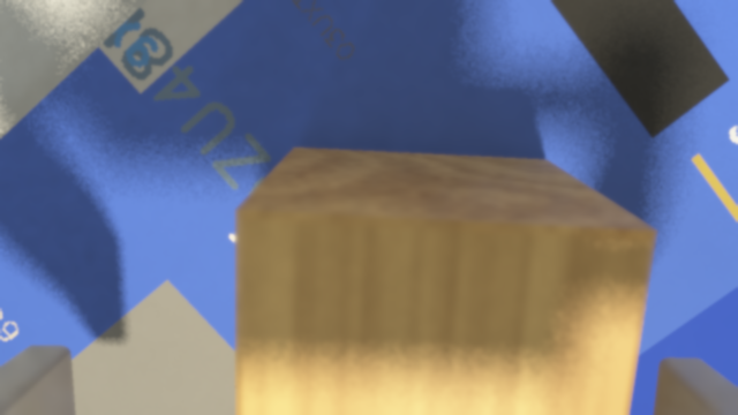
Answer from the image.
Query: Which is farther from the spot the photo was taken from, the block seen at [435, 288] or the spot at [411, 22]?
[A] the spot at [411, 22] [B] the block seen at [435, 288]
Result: A
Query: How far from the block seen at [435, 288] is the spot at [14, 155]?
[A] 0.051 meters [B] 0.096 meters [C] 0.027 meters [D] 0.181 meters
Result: B
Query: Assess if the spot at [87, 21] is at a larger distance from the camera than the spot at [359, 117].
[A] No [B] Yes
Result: B
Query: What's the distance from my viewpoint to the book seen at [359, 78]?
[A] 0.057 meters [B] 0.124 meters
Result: B
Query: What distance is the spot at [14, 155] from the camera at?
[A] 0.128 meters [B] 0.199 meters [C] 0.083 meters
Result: A
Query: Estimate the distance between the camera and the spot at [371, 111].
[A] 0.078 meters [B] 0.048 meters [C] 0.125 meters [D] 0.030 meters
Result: C
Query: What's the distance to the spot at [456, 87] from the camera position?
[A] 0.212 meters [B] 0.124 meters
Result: B
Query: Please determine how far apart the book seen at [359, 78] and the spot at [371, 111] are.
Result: 0.007 meters
